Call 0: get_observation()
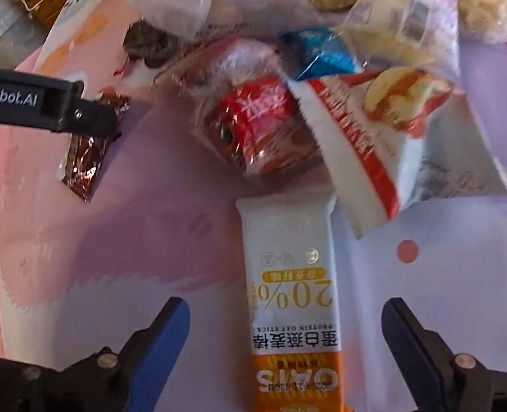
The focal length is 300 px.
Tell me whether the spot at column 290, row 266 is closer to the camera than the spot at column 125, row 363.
no
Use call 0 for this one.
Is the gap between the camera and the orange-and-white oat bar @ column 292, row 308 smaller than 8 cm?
no
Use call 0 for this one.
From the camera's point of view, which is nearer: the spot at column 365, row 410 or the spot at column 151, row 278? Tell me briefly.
That's the spot at column 365, row 410.
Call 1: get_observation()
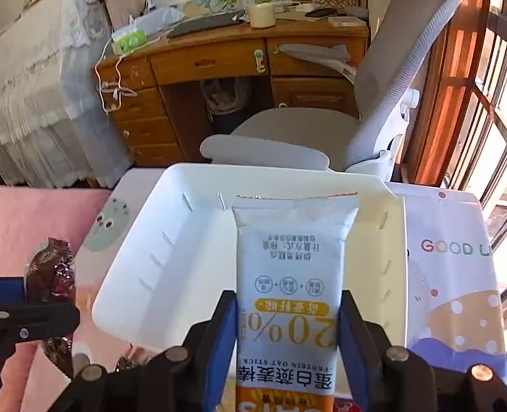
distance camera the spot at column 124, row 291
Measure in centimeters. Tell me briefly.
About 32 cm.
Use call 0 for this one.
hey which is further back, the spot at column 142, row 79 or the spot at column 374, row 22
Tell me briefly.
The farther one is the spot at column 142, row 79.
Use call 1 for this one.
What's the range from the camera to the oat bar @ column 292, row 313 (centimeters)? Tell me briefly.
10 cm from the camera.
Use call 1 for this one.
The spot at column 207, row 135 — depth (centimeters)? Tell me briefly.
Somewhere near 158 cm.
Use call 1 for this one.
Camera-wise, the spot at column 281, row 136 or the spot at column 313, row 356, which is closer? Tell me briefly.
The spot at column 313, row 356 is closer to the camera.
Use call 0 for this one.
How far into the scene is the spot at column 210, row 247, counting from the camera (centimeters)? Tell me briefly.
It's roughly 16 cm from the lens.
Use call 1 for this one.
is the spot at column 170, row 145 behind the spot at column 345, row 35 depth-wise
yes
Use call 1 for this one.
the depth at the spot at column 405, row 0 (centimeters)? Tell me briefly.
47 cm or so.
